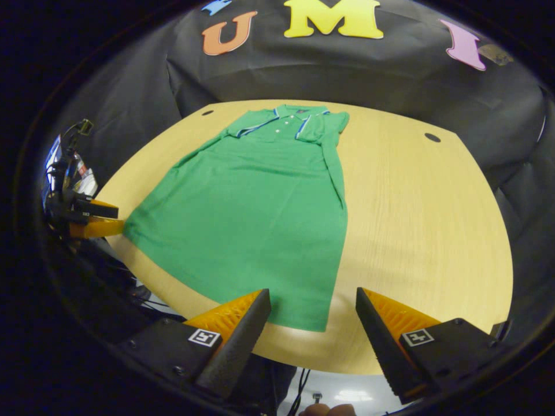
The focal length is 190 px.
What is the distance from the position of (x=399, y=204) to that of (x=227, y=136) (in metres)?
0.436

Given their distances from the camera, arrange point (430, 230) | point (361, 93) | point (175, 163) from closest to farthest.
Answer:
point (430, 230)
point (175, 163)
point (361, 93)

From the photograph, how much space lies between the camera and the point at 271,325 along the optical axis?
6.23 inches

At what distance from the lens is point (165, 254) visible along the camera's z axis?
0.778ft

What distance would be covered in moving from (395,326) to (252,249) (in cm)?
18.4

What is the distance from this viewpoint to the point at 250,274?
0.202 metres

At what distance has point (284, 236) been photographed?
23.0 centimetres

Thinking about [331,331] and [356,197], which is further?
[356,197]

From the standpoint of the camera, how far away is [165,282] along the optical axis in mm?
207

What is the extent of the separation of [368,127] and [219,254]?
0.480m

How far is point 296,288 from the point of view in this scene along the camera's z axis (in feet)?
0.599

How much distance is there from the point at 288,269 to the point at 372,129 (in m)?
0.442

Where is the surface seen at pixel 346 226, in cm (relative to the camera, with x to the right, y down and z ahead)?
(8.7, 2.6, 22.4)

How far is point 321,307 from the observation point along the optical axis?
0.163 metres

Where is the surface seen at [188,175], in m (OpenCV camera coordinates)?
(-0.193, -0.078, 0.358)

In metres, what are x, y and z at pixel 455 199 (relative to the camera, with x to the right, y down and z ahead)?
(0.310, -0.021, 0.214)

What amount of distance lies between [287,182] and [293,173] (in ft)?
0.091

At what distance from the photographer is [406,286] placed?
6.07 inches

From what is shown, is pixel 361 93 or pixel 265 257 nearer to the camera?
pixel 265 257

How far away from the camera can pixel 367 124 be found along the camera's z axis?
42.6 centimetres

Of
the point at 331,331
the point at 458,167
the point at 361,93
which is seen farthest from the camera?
the point at 361,93

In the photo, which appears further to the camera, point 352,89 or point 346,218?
point 352,89

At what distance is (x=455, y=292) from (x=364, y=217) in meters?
0.178
